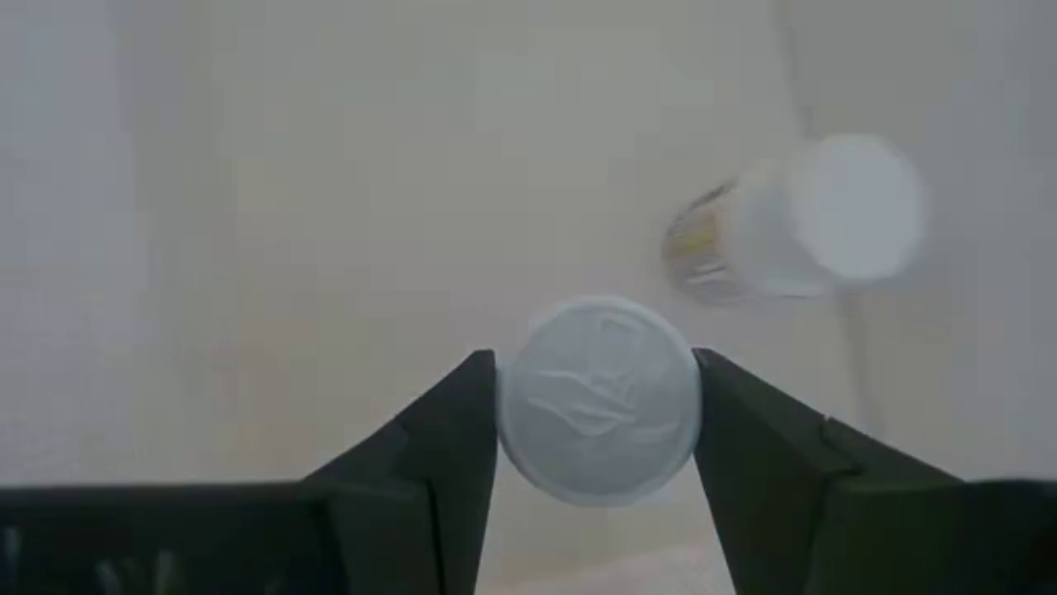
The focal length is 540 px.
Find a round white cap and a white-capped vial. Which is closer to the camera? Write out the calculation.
Round white cap: at (597, 399), depth ≈ 9.3 cm
White-capped vial: at (793, 218), depth ≈ 16.7 cm
Depths: 9.3 < 16.7
Closer to the camera: round white cap
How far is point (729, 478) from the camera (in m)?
0.083
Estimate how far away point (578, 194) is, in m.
0.237
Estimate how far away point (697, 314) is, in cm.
24.1
